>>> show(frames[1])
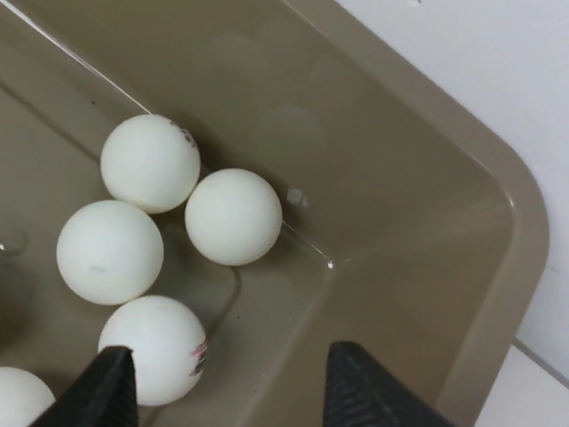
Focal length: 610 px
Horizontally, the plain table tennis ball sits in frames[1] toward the left.
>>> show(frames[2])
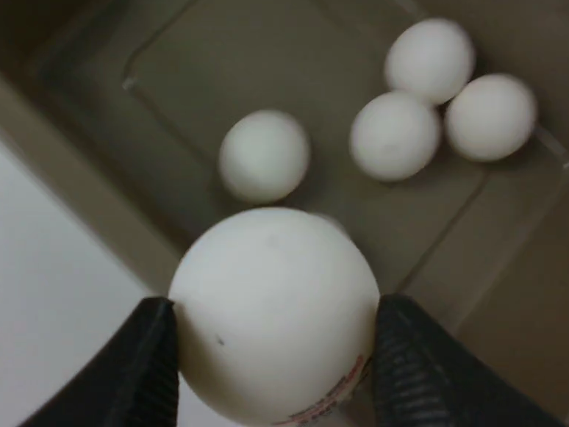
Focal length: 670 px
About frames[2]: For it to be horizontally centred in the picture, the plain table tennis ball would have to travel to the left.
